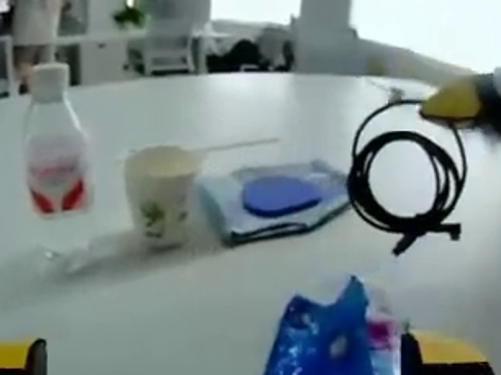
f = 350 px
To get the paper cup out of the picture by the shortest sideways route, do I slide it right or left? -> left
Which direction, left or right from the camera's perspective, does the paper cup travel if someone pushes it directly away from the blue disc? -> left
